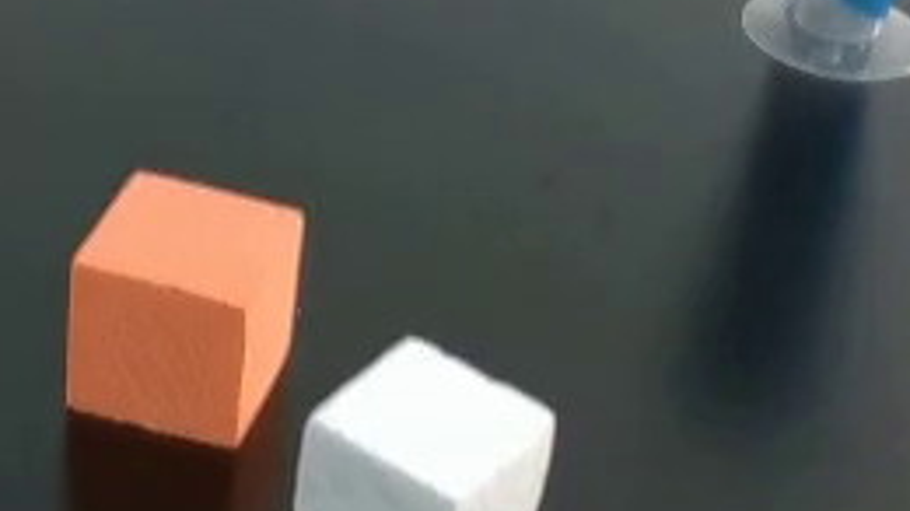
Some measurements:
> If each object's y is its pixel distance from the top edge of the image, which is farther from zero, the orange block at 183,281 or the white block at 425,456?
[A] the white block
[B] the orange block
[A] the white block
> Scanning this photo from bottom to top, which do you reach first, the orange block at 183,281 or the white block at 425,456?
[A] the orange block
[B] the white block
[B] the white block
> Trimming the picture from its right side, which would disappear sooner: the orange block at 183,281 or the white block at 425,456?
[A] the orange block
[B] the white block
[B] the white block
